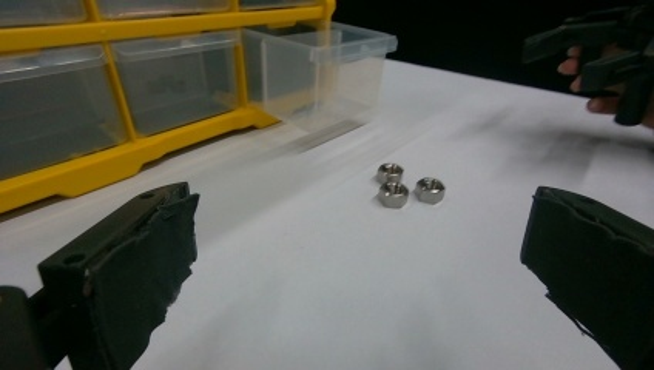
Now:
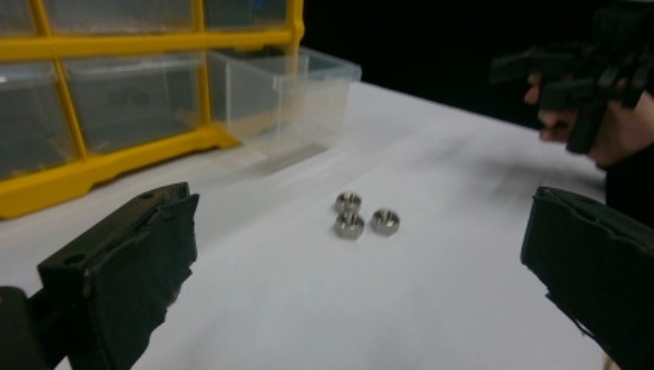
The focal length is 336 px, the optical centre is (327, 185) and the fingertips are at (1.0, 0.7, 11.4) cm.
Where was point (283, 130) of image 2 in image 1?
[319, 107]
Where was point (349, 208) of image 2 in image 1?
[391, 178]
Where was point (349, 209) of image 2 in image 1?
[391, 179]
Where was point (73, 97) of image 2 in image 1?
[121, 78]
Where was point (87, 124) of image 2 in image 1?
[134, 105]
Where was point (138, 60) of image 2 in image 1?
[178, 41]
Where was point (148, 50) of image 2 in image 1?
[188, 30]
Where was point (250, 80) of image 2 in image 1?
[286, 55]
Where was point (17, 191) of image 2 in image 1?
[76, 172]
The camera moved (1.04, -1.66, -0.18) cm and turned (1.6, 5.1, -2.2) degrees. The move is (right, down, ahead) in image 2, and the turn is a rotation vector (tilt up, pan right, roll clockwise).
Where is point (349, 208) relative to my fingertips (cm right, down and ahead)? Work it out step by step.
Match in image 1: (391, 178)
Lens distortion: small
With the camera's turn undone = (391, 178) rotated by (-1.6, -5.1, 2.2) degrees = (360, 189)
Shift in y = 189 - 208 = -19 px
Pixels from centre = 189 - 185 = 4 px
Depth = (focal length * move down - pixels from centre * move ahead) / shift = (336 * (-1.66) - 4 * (-0.18)) / (-19) = (-557.76 - (-0.72)) / (-19) = -557.04 / (-19) = 29.3 cm
Right of the camera = (x - centre x) * depth / focal length = (349 - 327) * 29.3 / 336 = 1.9 cm
Down from the camera = (y - centre y) * depth / focal length = (208 - 185) * 29.3 / 336 = 2.0 cm
Offset = (right, down, depth) - fingertips = (1.9, 2.0, 29.3) - (1.0, 0.7, 11.4) = (0.9, 1.3, 17.9) cm
Between the fingers? no
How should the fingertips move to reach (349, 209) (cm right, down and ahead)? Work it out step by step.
Match in image 1: (391, 179)
Lens distortion: small
With the camera's turn undone = (391, 179) rotated by (-1.6, -5.1, 2.2) degrees = (360, 190)
Shift in y = 190 - 209 = -19 px
Pixels from centre = 190 - 185 = 5 px
Depth = (focal length * move down - pixels from centre * move ahead) / shift = (336 * (-1.66) - 5 * (-0.18)) / (-19) = (-557.76 - (-0.9)) / (-19) = -556.86 / (-19) = 29.3 cm
Right of the camera = (x - centre x) * depth / focal length = (349 - 327) * 29.3 / 336 = 1.9 cm
Down from the camera = (y - centre y) * depth / focal length = (209 - 185) * 29.3 / 336 = 2.1 cm
Offset = (right, down, depth) - fingertips = (1.9, 2.1, 29.3) - (1.0, 0.7, 11.4) = (0.9, 1.4, 17.9) cm
Between the fingers? no
